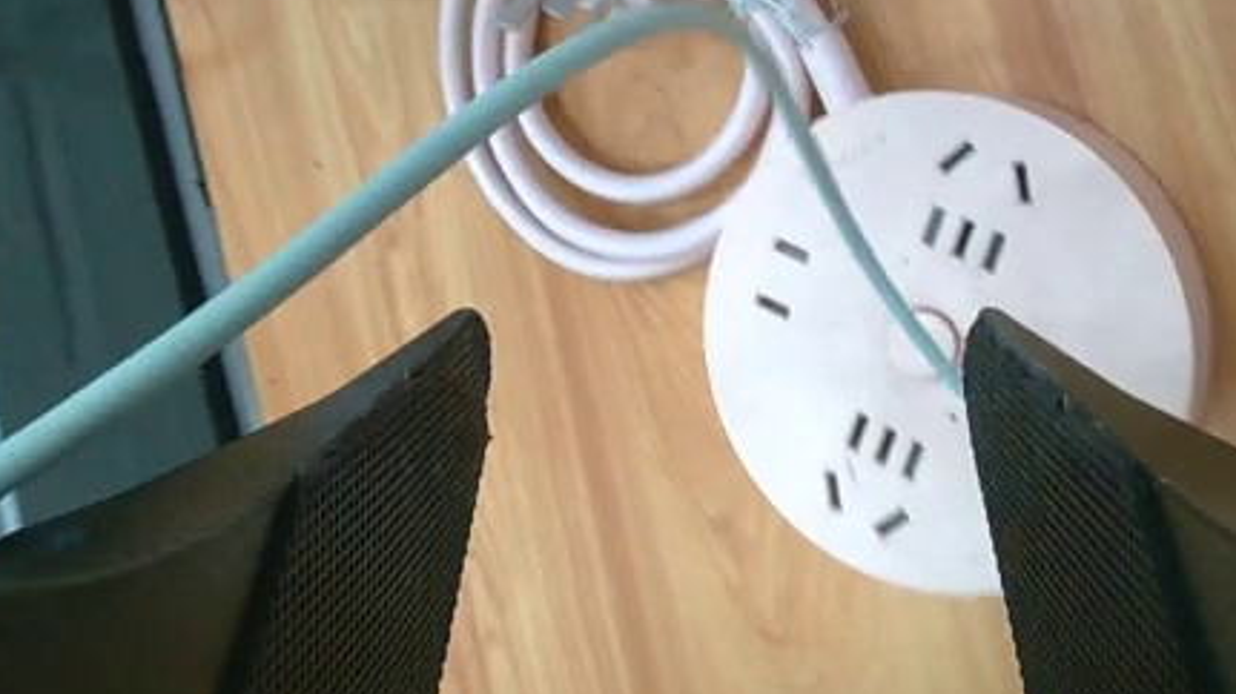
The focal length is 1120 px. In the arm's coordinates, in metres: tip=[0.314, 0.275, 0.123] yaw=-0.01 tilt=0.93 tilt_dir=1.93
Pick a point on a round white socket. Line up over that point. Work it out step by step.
Round white socket: pixel (993, 205)
Spot straight below the gripper: (903, 297)
Error right in the picture ≈ 0.018 m
Error up in the picture ≈ 0.019 m
Picture right, in the arm's axes = (cos(yaw), sin(yaw)) = (cos(-0.01), sin(-0.01)) = (1.000, -0.010)
Picture up, in the arm's axes = (-sin(yaw), cos(yaw)) = (0.010, 1.000)
Move = error right × picture right + error up × picture up = 0.018 × (1.000, -0.010) + 0.019 × (0.010, 1.000) = (0.018, 0.019) m
Target = tip + move = (0.314, 0.275) + (0.018, 0.019) = (0.332, 0.294) m
Distance to move = √(0.018² + 0.019²) = 0.026 m
Lined up to begin with (within 0.02 m)? 0.026 ≥ 0.02, so no
